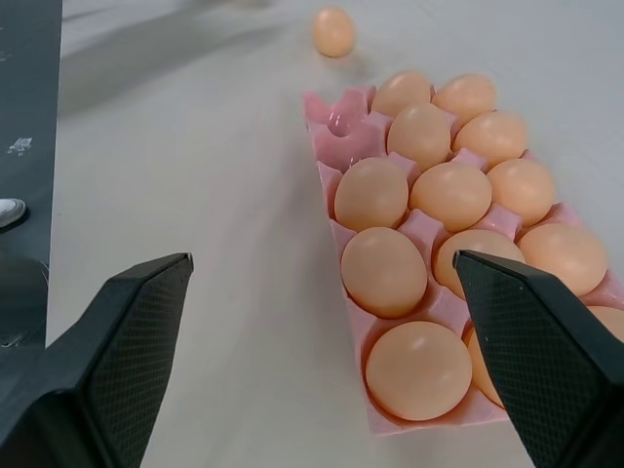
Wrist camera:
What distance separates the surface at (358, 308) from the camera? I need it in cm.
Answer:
17.7 cm
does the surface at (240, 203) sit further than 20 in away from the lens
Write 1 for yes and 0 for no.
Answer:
0
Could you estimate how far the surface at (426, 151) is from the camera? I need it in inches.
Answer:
9.3 in
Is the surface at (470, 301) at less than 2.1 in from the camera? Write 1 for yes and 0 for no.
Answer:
0
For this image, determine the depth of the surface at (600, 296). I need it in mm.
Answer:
185 mm
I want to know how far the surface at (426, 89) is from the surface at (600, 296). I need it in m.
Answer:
0.167 m
